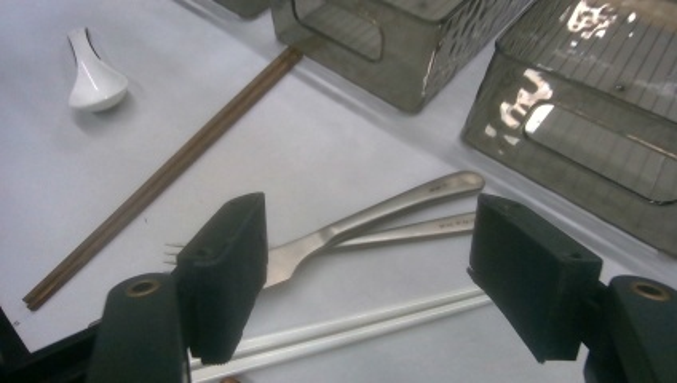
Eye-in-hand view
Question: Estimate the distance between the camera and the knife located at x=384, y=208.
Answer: 8.3 inches

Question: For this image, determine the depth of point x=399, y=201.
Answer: 8.5 inches

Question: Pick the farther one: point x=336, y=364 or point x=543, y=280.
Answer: Point x=336, y=364

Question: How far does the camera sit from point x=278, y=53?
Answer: 11.8 inches

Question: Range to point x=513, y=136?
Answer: 8.4 inches

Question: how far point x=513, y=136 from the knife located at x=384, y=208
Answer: 3.6 inches

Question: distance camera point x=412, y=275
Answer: 7.8 inches

